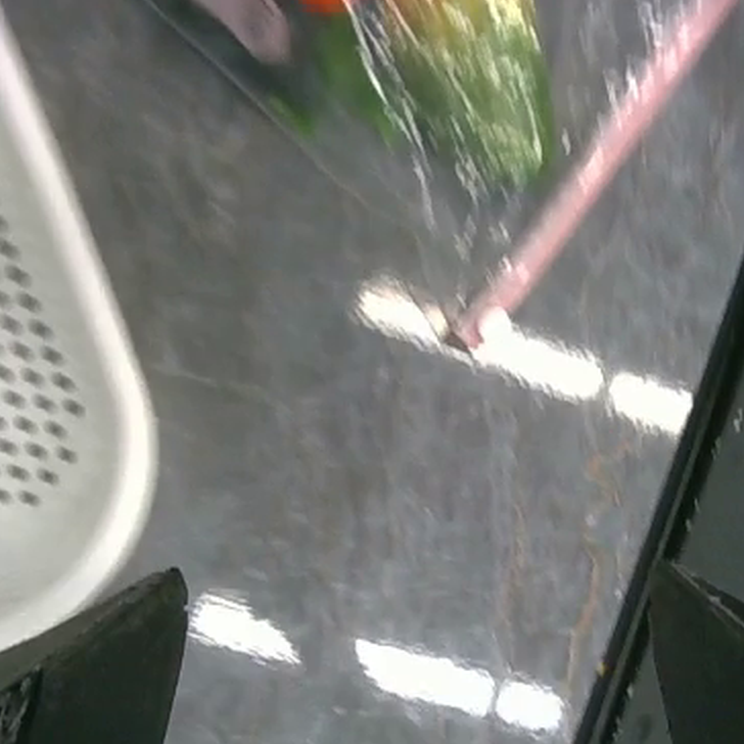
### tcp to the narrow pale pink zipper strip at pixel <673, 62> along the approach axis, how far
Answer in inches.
12.3 in

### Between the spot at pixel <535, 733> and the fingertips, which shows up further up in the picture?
the fingertips

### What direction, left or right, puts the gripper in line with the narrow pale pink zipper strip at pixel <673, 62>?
right

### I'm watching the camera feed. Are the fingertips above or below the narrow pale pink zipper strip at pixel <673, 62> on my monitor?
below

